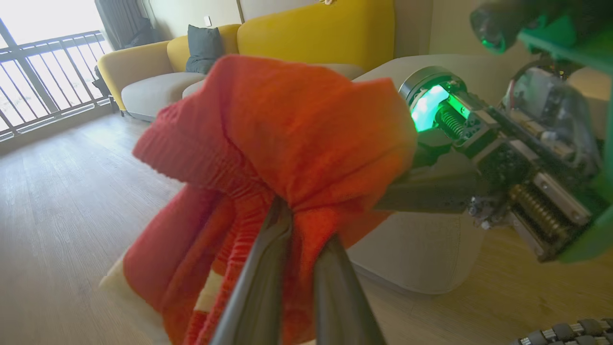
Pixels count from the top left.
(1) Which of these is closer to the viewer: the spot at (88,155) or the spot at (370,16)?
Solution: The spot at (370,16).
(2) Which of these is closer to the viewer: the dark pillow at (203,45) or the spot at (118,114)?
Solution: The dark pillow at (203,45).
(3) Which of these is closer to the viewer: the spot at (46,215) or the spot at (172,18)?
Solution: The spot at (46,215).
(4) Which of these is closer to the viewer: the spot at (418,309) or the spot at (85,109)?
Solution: The spot at (418,309).
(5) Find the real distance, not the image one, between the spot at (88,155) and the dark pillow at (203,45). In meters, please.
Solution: 1.17 m.
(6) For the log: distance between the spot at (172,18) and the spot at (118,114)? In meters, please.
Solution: 1.23 m.
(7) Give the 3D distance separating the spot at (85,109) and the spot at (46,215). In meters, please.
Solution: 2.10 m.
